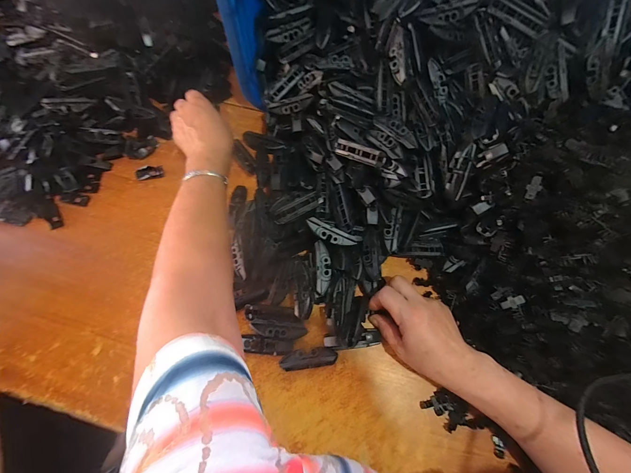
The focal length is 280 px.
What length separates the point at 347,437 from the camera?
0.328 metres

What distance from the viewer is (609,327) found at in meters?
0.280

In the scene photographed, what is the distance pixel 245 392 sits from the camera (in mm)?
192

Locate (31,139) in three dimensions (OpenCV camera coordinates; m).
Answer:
(-0.424, -0.146, 0.416)

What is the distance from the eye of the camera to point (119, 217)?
0.427 m

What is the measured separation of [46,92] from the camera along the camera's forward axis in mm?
454

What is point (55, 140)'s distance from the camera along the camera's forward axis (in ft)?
1.421

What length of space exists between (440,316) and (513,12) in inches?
14.80

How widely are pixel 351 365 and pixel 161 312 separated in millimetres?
239

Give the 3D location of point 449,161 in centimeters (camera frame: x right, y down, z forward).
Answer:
(17.5, -9.8, 36.3)

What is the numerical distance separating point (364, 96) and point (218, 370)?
14.84 inches

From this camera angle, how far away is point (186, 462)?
149 mm

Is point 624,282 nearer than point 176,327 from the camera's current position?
No

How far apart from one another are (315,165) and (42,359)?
43.4 cm

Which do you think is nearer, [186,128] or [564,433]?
[564,433]

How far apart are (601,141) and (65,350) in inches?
26.81

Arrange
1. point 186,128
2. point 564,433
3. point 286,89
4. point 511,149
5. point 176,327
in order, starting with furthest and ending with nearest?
point 286,89 → point 186,128 → point 511,149 → point 564,433 → point 176,327

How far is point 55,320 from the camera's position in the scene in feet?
1.206

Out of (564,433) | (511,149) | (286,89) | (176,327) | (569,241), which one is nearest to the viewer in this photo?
(176,327)

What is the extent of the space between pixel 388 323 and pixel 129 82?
55.0 cm

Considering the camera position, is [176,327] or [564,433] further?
[564,433]

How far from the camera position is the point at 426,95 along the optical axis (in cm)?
35.4

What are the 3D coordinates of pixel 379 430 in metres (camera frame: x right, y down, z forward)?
(0.077, 0.233, 0.334)
